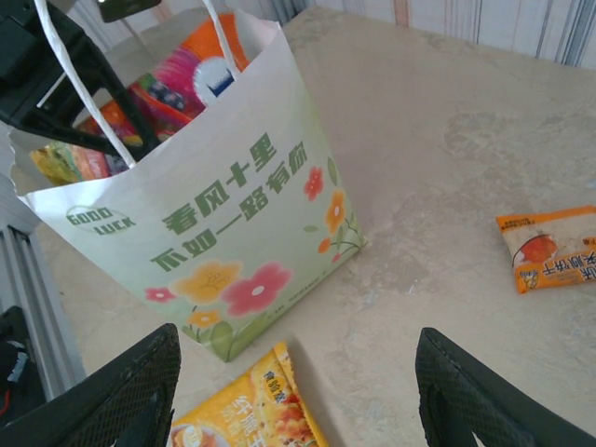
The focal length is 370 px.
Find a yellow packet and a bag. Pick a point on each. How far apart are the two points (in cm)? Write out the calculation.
Yellow packet: pixel (551, 246), depth ≈ 33.7 cm
Bag: pixel (233, 219), depth ≈ 25.6 cm
Offset across the image ≈ 28.2 cm
Depth offset = 33.7 - 25.6 = 8.1 cm
Total distance = √(offset across the image² + depth offset²) = √(28.2² + 8.1²) = 29.3 cm
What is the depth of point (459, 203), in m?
0.41
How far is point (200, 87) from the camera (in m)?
0.24
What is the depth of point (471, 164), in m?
0.43
